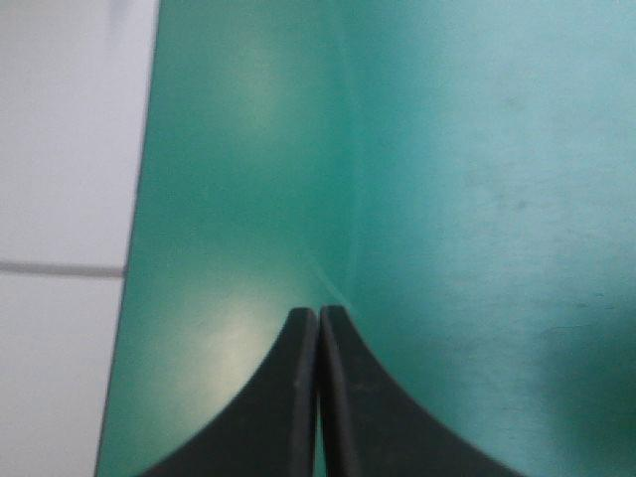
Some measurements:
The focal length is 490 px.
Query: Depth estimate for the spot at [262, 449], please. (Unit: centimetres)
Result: 6.3 centimetres
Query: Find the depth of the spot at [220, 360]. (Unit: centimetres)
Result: 32.4 centimetres
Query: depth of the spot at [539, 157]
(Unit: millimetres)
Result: 323 millimetres
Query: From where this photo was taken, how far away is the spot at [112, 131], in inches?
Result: 15.3 inches
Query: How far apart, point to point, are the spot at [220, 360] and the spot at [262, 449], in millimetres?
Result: 274 millimetres
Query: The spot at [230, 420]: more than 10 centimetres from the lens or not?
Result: no
